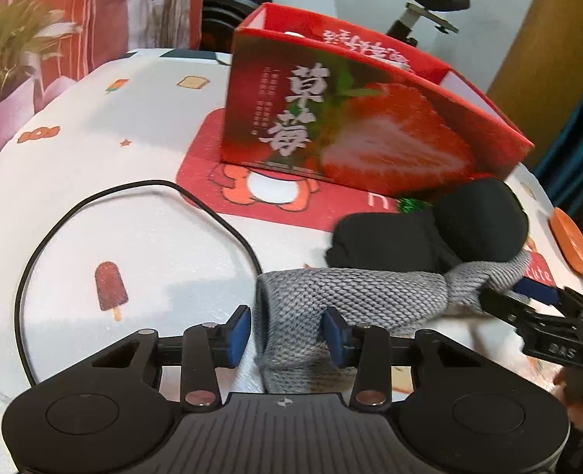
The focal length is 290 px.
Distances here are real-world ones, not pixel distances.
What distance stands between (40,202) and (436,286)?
326 mm

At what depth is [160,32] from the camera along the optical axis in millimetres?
505

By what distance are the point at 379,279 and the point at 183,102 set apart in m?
0.309

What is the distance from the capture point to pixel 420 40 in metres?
0.967

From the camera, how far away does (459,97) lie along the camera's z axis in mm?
195

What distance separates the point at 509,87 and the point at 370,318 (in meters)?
0.836

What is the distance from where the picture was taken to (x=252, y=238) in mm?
217

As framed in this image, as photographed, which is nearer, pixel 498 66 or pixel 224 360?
pixel 224 360

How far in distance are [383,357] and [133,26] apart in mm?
652

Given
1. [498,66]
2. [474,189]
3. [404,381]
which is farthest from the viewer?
[498,66]

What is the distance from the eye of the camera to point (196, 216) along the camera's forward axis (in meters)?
0.217

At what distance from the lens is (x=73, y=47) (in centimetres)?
26.8

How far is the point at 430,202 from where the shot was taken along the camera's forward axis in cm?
29.2

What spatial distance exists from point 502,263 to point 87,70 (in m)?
0.622

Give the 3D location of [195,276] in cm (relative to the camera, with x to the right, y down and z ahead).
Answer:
(-6.4, 2.6, 18.6)

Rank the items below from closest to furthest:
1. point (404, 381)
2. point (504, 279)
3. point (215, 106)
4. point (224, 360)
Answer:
point (224, 360), point (404, 381), point (504, 279), point (215, 106)

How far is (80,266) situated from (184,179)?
116 mm

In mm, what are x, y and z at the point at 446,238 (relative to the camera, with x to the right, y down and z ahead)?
(152, 0, 256)

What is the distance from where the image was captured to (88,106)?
0.914ft

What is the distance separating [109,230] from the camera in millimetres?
188

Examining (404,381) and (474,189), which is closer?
(404,381)

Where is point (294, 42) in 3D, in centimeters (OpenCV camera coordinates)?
(0.3, -13.8, 17.3)

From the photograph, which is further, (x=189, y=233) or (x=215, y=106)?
(x=215, y=106)
